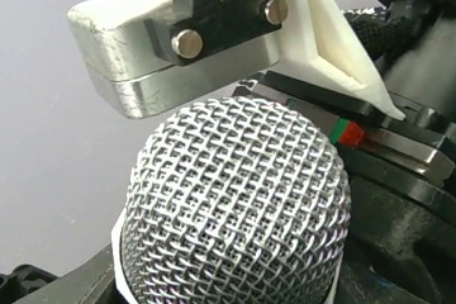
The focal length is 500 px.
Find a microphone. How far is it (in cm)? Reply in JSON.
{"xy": [229, 231], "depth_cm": 8.7}
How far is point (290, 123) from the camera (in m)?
0.096
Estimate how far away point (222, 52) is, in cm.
10.7
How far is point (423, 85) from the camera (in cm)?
14.2
